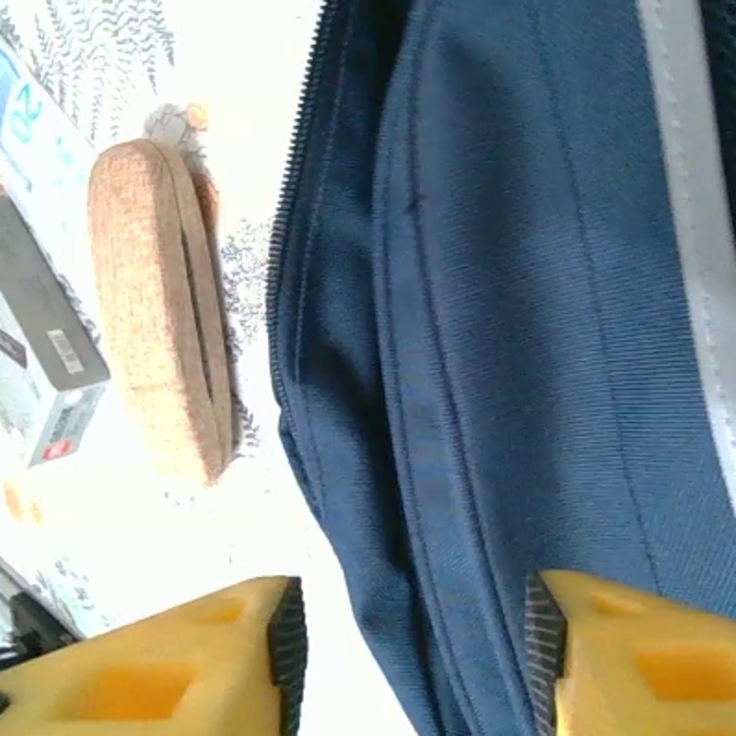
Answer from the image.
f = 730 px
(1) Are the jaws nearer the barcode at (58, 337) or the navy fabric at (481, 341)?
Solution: navy fabric
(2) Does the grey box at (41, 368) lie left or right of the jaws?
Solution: left
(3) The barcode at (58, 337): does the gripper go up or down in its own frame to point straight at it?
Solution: down
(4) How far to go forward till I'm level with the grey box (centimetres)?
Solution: 27.9
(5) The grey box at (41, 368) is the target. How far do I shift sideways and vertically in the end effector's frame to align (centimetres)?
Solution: left by 19.9, down by 11.2
